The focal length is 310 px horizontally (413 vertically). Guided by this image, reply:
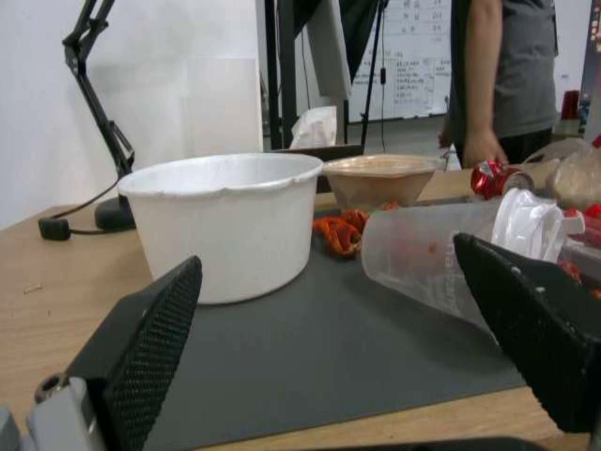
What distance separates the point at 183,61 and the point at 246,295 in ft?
1.776

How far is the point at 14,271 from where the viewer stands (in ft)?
1.333

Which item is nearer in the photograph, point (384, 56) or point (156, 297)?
point (156, 297)

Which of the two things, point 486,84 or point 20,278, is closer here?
point 20,278

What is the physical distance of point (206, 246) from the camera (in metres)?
0.275

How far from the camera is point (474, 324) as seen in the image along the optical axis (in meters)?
0.231

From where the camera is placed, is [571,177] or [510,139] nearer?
[571,177]

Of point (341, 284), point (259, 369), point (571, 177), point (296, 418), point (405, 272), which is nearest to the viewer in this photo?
point (296, 418)

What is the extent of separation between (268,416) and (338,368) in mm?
58

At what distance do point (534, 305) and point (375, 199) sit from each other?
401 millimetres

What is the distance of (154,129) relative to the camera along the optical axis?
696 millimetres

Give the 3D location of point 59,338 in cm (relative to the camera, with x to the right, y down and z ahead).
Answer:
(-21.7, 7.4, 27.5)

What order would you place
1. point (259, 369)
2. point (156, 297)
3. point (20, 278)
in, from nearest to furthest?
point (156, 297) → point (259, 369) → point (20, 278)

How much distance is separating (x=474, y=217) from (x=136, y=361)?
0.746 feet

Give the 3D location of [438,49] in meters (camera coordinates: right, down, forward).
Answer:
(1.086, -1.051, 2.343)

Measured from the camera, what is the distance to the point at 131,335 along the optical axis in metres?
0.078

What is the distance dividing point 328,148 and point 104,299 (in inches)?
18.63

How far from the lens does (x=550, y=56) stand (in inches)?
35.91

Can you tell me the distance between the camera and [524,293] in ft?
0.273

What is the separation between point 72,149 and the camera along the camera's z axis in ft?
2.227

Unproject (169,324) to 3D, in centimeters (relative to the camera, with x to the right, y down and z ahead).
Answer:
(-4.0, 2.2, 9.5)

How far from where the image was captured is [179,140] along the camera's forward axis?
70.8cm

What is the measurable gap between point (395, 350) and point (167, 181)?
0.324m
